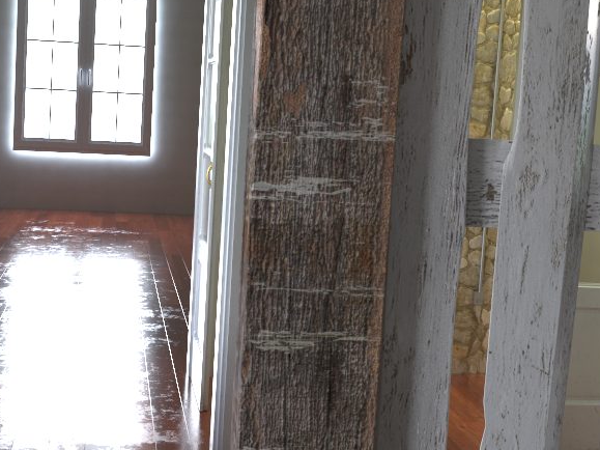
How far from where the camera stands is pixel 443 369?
1.26 metres

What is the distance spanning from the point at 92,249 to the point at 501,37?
15.0 ft

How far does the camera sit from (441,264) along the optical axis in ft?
4.06

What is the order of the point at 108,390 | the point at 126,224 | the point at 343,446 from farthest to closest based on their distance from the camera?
the point at 126,224 → the point at 108,390 → the point at 343,446

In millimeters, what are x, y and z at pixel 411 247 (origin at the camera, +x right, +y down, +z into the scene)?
(146, 29, 1224)

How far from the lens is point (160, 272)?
7.34m

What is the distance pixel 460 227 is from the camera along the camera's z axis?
48.6 inches

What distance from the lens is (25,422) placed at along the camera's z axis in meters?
3.90

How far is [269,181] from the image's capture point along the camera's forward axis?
1.13 m

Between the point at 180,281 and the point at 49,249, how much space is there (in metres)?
1.65

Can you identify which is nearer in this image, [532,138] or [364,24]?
[364,24]

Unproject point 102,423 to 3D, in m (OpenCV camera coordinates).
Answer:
(-0.86, 0.86, 3.96)

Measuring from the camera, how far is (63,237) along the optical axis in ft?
28.4

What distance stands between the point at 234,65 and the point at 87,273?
4.09m

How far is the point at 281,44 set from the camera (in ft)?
3.65

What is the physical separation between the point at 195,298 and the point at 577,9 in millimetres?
3530

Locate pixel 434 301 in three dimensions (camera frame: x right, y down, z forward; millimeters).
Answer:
(178, 101, 1242)

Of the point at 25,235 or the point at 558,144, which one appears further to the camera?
the point at 25,235

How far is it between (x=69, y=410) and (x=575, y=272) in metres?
3.22

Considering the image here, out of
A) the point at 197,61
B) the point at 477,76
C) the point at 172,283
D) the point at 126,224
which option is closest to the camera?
the point at 477,76

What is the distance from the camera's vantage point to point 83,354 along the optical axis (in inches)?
195

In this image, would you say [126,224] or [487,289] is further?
[126,224]

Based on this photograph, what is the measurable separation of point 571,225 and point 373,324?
1.02 feet
